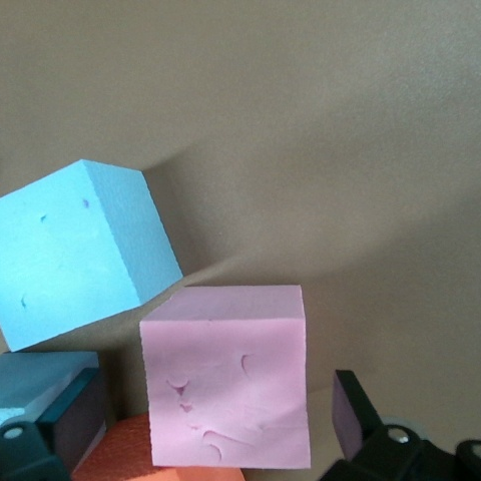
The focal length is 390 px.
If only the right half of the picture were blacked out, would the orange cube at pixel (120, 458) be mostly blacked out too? No
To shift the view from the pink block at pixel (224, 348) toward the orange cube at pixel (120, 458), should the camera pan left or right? Left
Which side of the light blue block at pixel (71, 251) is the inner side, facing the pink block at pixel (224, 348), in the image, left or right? Right
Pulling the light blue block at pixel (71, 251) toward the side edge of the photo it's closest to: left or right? Left
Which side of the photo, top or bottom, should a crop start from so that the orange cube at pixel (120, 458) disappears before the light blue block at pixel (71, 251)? Bottom
